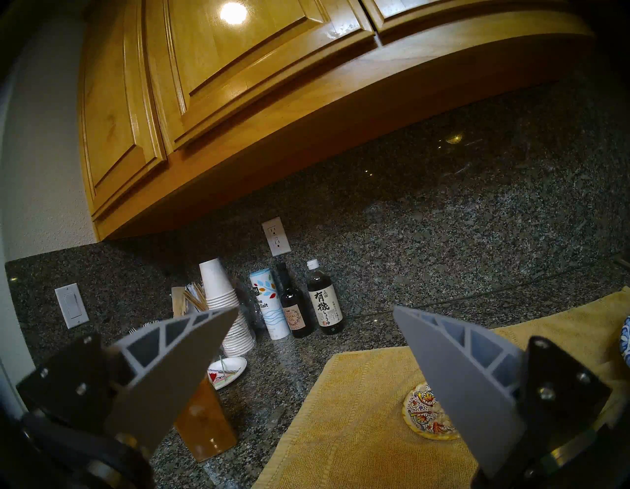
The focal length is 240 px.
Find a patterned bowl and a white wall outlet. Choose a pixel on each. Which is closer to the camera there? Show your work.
Patterned bowl: at (425, 416), depth ≈ 27.4 cm
White wall outlet: at (274, 231), depth ≈ 73.5 cm
Compare the depths: 27.4 < 73.5
Answer: patterned bowl
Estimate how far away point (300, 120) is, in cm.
37.1
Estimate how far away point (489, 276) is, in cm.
54.8
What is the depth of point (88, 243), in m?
0.611
